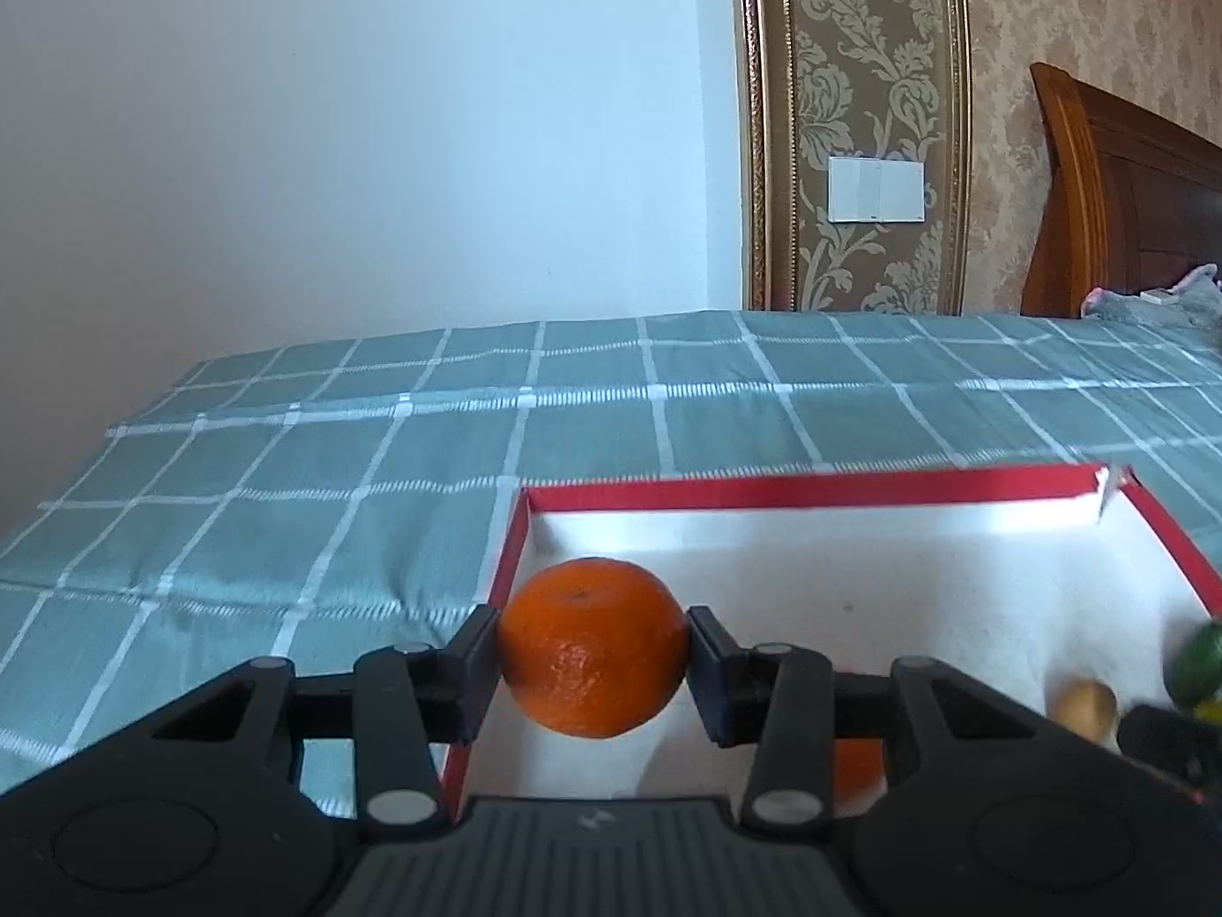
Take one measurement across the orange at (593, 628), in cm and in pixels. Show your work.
True span ≈ 3.8 cm
Edge pixels: (593, 557), (593, 737)
Span in pixels = 737 − 557 = 180 px
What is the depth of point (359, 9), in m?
0.61
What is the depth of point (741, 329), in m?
0.56
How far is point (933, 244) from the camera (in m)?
0.86
